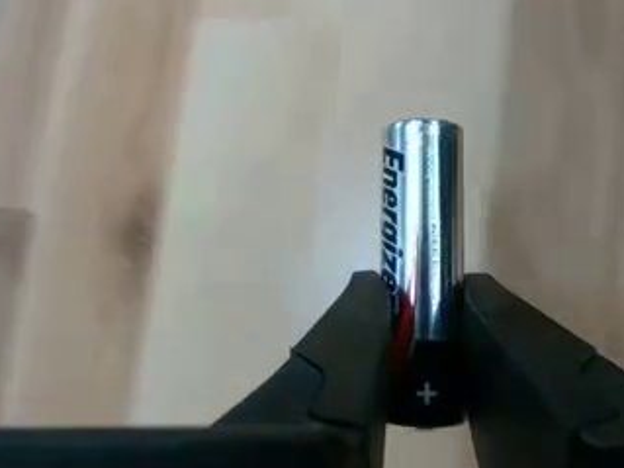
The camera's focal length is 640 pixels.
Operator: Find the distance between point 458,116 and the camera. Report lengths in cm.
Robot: 14.6 cm
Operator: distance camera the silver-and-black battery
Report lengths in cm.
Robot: 9.7 cm
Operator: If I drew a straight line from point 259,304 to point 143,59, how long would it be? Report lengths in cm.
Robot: 7.8 cm
